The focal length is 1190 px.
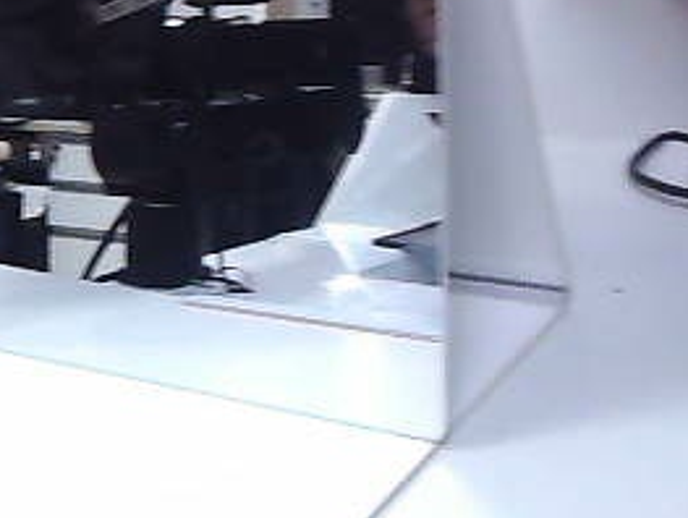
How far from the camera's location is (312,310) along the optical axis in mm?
368

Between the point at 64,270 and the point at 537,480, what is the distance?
0.585 feet

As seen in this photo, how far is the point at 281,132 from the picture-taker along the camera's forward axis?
0.354 metres

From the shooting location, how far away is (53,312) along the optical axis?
0.419 metres

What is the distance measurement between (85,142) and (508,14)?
138 mm

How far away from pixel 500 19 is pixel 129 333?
0.160 metres

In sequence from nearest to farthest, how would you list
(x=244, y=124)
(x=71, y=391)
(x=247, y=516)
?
(x=247, y=516) → (x=244, y=124) → (x=71, y=391)

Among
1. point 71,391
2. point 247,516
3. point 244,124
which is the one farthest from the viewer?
point 71,391

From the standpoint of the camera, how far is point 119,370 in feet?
1.354

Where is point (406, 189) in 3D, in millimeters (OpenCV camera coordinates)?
(17, -19, 343)

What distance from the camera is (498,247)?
0.418 metres

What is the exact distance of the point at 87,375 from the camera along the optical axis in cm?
41.2

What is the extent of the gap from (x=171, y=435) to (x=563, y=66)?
36.5 centimetres

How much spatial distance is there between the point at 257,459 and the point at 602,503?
0.319 feet

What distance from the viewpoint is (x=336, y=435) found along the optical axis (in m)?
0.359

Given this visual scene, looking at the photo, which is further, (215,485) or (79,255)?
(79,255)

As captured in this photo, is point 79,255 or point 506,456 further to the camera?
point 79,255

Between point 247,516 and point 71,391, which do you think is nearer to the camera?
point 247,516

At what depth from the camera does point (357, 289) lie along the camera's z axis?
0.358 meters

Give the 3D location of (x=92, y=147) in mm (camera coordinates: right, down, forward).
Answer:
(-82, -37, 384)

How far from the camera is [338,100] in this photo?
343mm

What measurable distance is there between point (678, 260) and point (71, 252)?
0.217m

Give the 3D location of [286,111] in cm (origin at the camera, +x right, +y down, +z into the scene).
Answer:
(-1.7, -4.3, 35.2)
